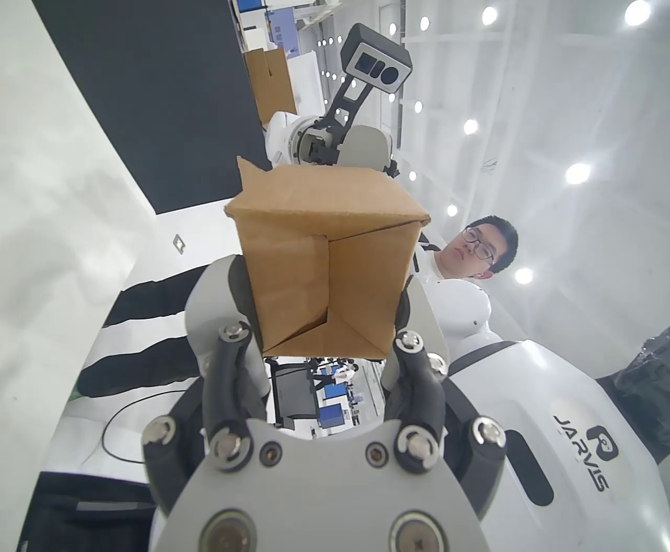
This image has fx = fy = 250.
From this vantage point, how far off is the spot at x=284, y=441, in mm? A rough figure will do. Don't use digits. fifty-nine millimetres
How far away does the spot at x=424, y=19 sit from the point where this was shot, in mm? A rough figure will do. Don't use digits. four thousand two hundred thirty-three millimetres
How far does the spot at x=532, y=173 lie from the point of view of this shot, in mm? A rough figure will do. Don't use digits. three thousand four hundred seventy-seven millimetres
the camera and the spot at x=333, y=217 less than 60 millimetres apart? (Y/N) N
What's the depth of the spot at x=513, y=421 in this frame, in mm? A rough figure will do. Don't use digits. two hundred fifty-three millimetres
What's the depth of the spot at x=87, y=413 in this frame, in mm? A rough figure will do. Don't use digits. eight hundred sixty-two millimetres
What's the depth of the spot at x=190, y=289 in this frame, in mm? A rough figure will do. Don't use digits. eight hundred ninety-five millimetres
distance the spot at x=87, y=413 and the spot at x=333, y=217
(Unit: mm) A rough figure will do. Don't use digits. one thousand two hundred eighty-seven millimetres
